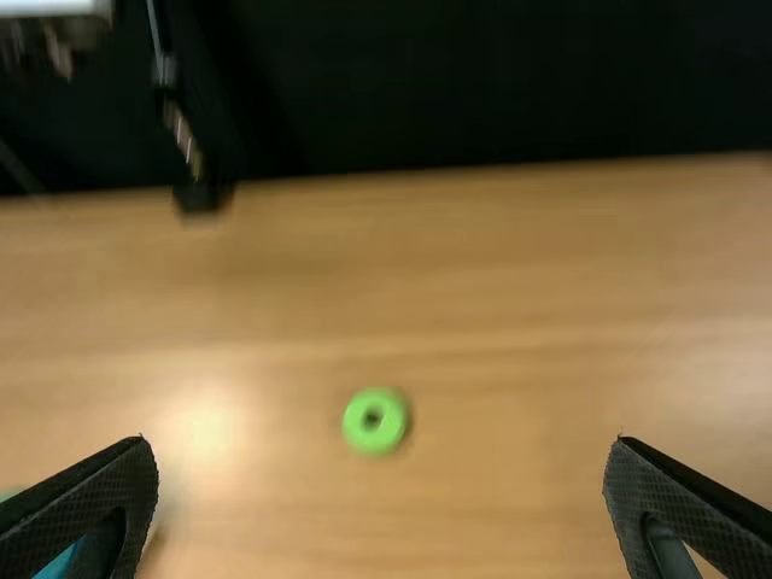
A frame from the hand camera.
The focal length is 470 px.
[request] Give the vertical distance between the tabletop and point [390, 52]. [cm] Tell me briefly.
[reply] Its height is 9.5 cm.
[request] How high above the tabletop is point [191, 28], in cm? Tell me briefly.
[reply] Its height is 13.7 cm.
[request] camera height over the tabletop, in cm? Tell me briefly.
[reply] The camera is at 39.2 cm.
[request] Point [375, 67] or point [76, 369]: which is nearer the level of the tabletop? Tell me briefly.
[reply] Point [76, 369] is lower.
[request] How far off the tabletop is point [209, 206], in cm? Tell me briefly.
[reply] Its height is 1.8 cm.
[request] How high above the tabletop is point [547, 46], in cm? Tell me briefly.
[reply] It's 9.3 cm up.
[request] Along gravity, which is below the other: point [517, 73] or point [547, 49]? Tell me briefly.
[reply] Point [517, 73] is lower.
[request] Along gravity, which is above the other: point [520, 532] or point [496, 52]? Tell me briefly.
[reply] It's point [496, 52].
